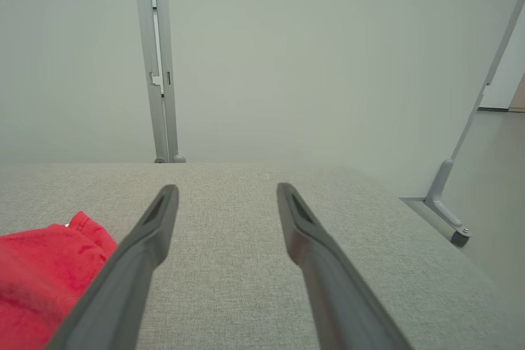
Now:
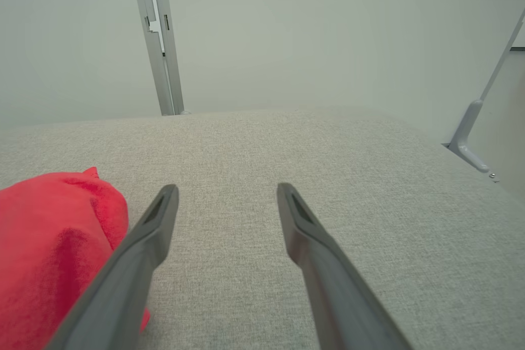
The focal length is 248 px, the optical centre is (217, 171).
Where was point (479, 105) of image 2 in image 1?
[450, 164]
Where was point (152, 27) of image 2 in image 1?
[155, 81]
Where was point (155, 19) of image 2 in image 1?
[158, 75]
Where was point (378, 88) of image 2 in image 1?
[357, 145]
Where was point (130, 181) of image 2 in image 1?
[122, 229]
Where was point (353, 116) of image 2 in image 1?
[329, 176]
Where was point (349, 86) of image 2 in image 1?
[331, 142]
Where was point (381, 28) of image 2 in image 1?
[358, 95]
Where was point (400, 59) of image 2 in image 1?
[376, 121]
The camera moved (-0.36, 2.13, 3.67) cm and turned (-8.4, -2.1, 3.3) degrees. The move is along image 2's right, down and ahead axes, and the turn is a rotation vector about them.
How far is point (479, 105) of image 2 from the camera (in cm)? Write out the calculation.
In image 1: (450, 164)
Lens distortion: too large to triangulate
Depth ≈ 75.5 cm
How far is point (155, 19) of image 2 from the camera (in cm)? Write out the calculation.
In image 1: (158, 75)
Lens distortion: small
Without the rotation = (158, 75) rotated by (8.4, 2.1, -3.3) degrees = (157, 35)
Disparity in y = 35 - 19 = 16 px
Pixels from centre = 35 - 171 = -136 px
Depth = (focal length · move down - pixels from centre · move ahead) / disparity = (248 · 2.13 - (-136) · 3.67) / 16 = (528.24 - (-499.12)) / 16 = 1027.36 / 16 = 64.2 cm
